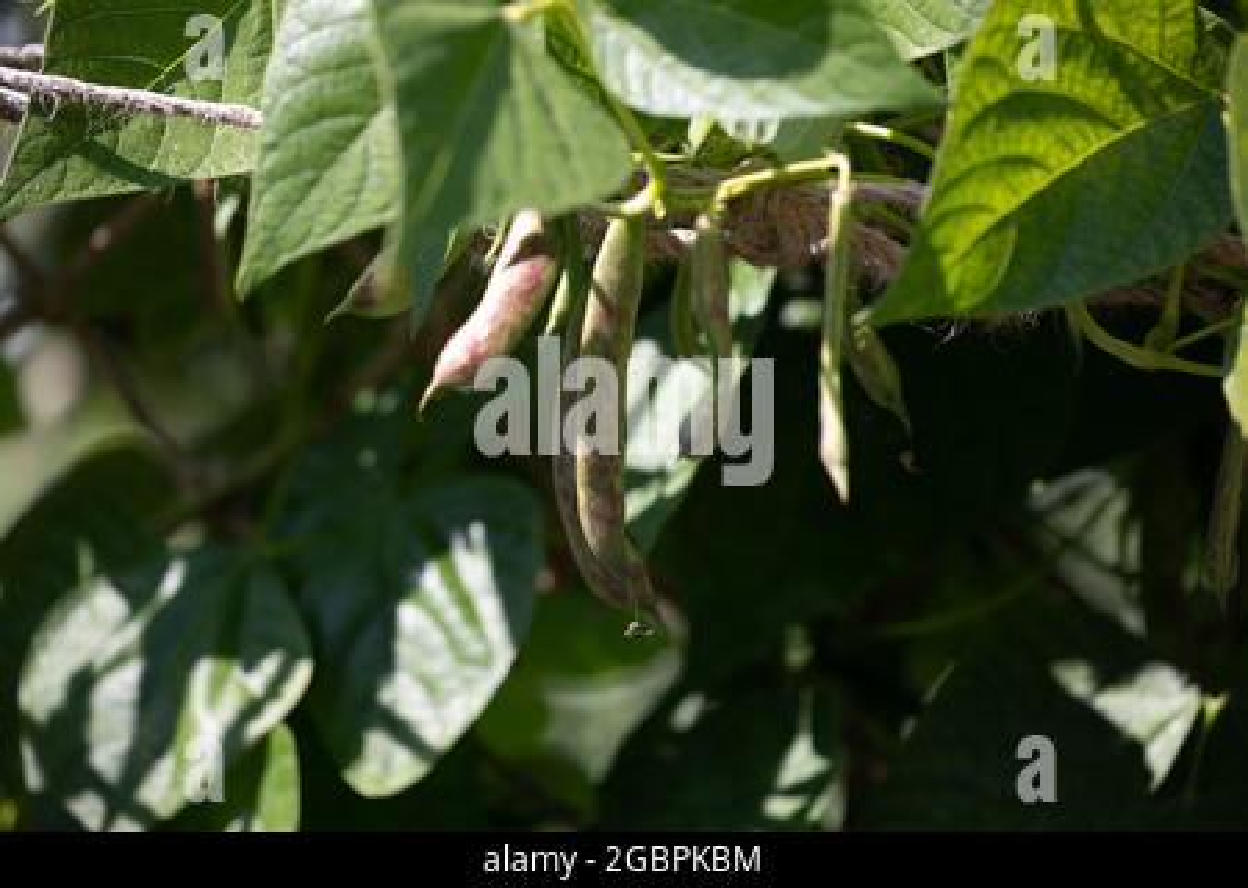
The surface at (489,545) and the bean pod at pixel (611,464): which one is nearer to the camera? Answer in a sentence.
Comparing the surface at (489,545) with the bean pod at pixel (611,464), the nearer to the camera is the bean pod at pixel (611,464).
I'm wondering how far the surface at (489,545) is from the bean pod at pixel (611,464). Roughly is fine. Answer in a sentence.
The distance from the bean pod at pixel (611,464) to the surface at (489,545) is 0.5 m.
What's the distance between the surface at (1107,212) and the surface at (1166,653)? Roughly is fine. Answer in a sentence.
Between the surface at (1107,212) and the surface at (1166,653), the distance is 0.5 m.
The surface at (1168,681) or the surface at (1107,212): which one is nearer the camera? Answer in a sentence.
Checking the surface at (1168,681) against the surface at (1107,212), the one with less depth is the surface at (1107,212).
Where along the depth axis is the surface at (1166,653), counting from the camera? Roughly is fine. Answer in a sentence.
Judging by eye, the surface at (1166,653) is 1.4 m from the camera.
